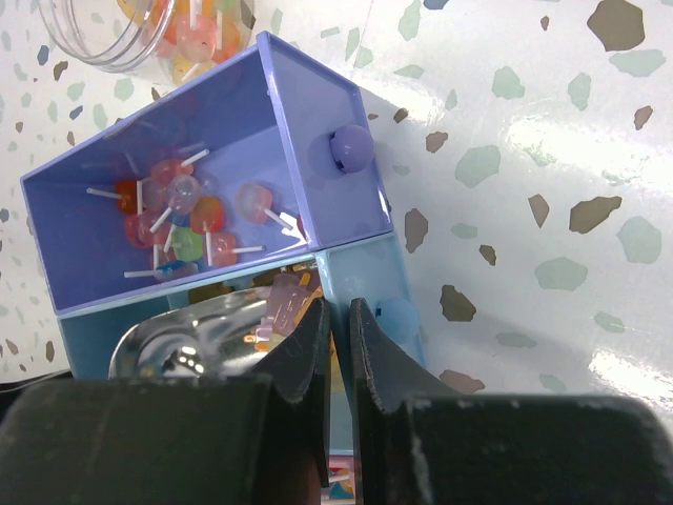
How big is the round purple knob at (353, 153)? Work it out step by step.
Physical span ≈ 1.7 cm
Endpoints: (347, 125), (358, 170)
Span in the image = √((358 - 347)² + (170 - 125)²) = 46 px
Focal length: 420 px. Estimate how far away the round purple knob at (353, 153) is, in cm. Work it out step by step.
Depth = focal length · physical span / span in the image = 420 · 1.7 / 46 = 15.5 cm
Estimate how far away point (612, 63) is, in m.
0.16
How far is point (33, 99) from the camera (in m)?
0.32
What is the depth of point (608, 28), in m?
0.15
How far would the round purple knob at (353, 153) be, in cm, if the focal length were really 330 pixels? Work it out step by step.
Depth = focal length · physical span / span in the image = 330 · 1.7 / 46 = 12.2 cm
